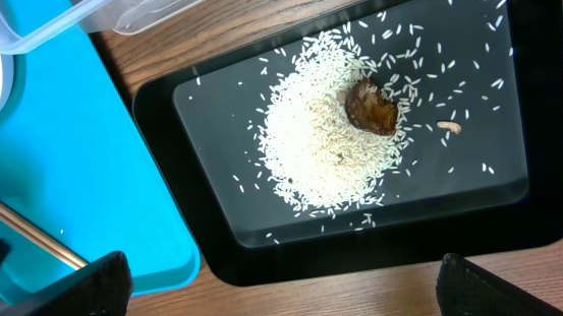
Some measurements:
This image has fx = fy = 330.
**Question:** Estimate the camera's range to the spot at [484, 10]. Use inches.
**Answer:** 8.1

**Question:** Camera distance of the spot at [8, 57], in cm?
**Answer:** 27.9

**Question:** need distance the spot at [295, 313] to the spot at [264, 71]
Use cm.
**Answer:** 25.0

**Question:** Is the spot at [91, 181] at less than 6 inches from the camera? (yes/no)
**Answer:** No

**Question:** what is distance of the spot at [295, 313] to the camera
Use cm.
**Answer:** 34.7

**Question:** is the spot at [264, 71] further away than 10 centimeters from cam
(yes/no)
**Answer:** Yes

